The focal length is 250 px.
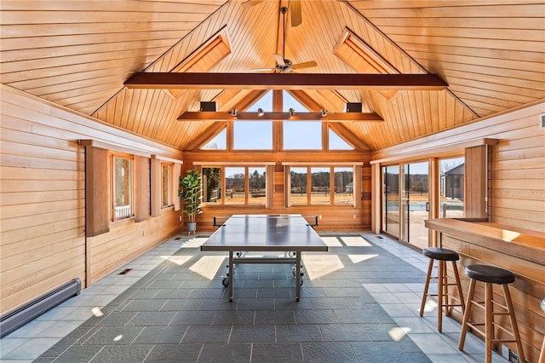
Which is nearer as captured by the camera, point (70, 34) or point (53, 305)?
point (70, 34)

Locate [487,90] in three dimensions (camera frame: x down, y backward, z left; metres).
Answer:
(-1.13, -3.17, -2.69)

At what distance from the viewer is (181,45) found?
12.3 feet

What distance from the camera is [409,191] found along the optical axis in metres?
5.87

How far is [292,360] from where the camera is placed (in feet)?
6.97

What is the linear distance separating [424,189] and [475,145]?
76.4 inches

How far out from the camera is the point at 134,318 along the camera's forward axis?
277cm

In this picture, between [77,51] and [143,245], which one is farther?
[143,245]

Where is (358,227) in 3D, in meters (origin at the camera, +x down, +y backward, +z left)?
(1.38, -7.52, -2.56)

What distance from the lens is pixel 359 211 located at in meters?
7.57

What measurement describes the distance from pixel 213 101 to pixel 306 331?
5.05m

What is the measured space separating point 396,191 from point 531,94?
385 cm

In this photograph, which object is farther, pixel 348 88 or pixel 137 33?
pixel 348 88

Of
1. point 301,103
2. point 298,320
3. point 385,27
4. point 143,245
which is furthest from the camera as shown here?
point 301,103

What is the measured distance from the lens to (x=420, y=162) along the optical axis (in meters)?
5.49

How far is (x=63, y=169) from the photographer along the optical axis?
3184 millimetres

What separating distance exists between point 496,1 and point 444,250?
2.31m

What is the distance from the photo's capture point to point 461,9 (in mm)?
2441

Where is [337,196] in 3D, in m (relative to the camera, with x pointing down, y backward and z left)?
(0.45, -7.64, -1.96)

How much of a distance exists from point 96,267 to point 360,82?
4.74 meters

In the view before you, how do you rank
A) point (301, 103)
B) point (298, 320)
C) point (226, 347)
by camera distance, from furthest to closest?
1. point (301, 103)
2. point (298, 320)
3. point (226, 347)

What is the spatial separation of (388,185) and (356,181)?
2.86 ft

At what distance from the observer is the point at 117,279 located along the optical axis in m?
3.85
